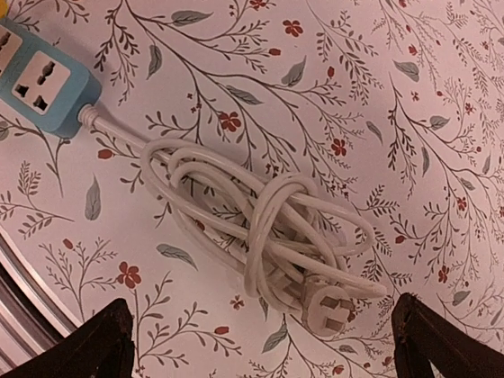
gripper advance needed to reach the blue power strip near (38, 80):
10 centimeters
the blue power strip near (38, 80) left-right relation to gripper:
left
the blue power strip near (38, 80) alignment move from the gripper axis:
left: 14 centimeters, up: 7 centimeters
